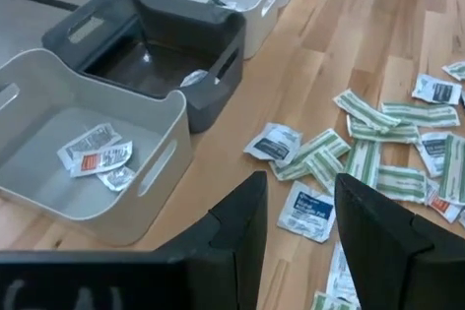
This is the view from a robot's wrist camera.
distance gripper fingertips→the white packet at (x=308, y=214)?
8.1 inches
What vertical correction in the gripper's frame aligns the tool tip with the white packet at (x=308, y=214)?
4.7 inches down
